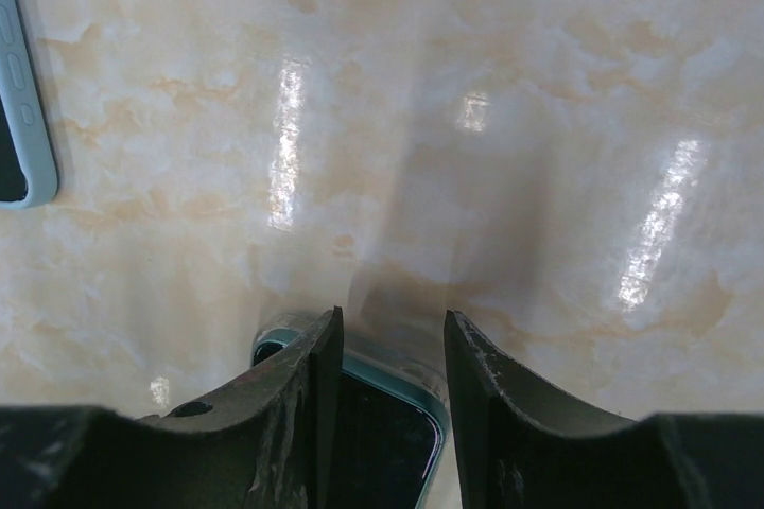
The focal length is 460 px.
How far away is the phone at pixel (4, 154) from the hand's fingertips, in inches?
~6.0 in
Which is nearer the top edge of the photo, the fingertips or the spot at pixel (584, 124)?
the spot at pixel (584, 124)
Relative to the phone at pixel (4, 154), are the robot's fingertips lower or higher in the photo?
lower
